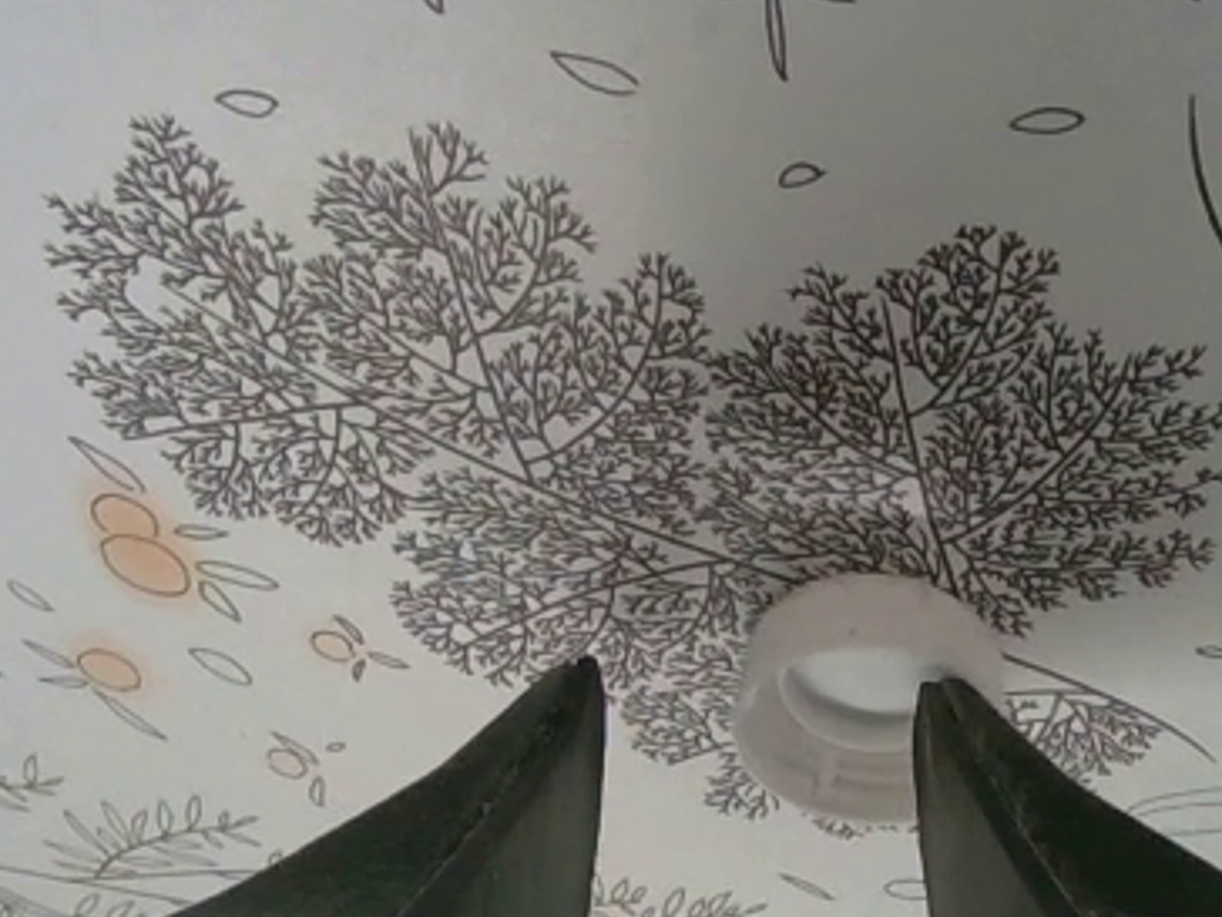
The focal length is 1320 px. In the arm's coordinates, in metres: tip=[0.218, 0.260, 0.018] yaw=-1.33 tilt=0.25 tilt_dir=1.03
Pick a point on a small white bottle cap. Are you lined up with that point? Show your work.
Small white bottle cap: at (844, 653)
Spot straight below the gripper: (761, 679)
Offset right in the picture ≈ 0.010 m
Offset up in the picture ≈ 0.006 m
Picture right, in the arm's axes = (cos(yaw), sin(yaw)) = (cos(-1.33), sin(-1.33)) = (0.238, -0.971)
Picture up, in the arm's axes = (-sin(yaw), cos(yaw)) = (0.971, 0.238)
Move = offset right · picture right + offset up · picture up = 0.010 · (0.238, -0.971) + 0.006 · (0.971, 0.238) = (0.008, -0.008) m
Goal = tip + move = (0.218, 0.260) + (0.008, -0.008) = (0.226, 0.252) m
Length of the move = √(0.008² + (-0.008)²) = 0.011 m
Lined up (within 0.02 m)? 0.011 < 0.02, so yes
